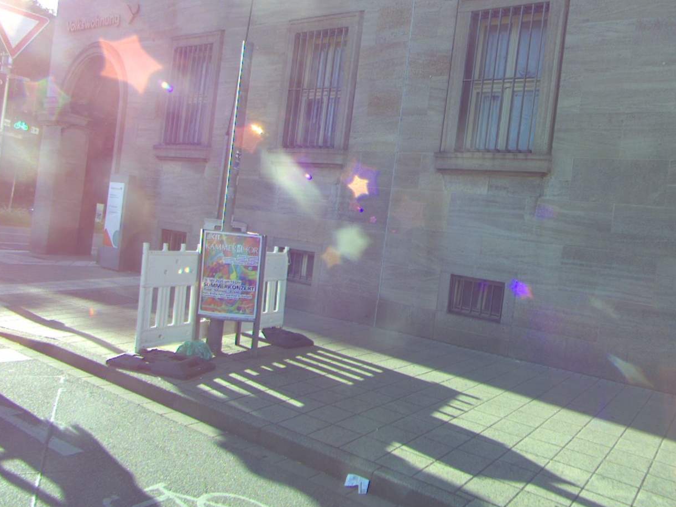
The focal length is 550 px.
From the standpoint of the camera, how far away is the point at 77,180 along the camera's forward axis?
15.0 metres

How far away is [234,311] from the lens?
5915mm

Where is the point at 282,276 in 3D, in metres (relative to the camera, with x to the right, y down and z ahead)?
(-0.68, 0.28, 7.10)

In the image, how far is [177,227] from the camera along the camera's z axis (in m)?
11.5

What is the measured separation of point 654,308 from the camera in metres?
5.85

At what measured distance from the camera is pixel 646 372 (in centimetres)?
585

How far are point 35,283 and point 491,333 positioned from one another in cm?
789

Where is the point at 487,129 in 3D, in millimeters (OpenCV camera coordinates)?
(2139, -1710, 7570)

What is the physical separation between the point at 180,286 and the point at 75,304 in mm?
3686

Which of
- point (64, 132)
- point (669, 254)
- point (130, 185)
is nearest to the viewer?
point (669, 254)

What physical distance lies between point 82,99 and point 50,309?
330 inches

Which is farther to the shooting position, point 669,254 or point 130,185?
point 130,185

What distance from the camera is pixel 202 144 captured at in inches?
432

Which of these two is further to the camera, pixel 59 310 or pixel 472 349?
pixel 59 310

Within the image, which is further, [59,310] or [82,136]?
[82,136]

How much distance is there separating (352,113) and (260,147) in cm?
206

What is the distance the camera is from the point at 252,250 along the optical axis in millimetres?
5882

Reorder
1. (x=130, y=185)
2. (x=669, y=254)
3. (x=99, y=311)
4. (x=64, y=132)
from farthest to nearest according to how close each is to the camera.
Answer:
1. (x=64, y=132)
2. (x=130, y=185)
3. (x=99, y=311)
4. (x=669, y=254)

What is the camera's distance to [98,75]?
47.8 ft

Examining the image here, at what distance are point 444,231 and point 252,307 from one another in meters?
3.06

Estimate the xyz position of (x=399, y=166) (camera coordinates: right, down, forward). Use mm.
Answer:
(939, -1263, 8156)

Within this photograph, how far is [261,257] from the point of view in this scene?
5.86 metres

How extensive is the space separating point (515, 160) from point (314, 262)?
3730mm
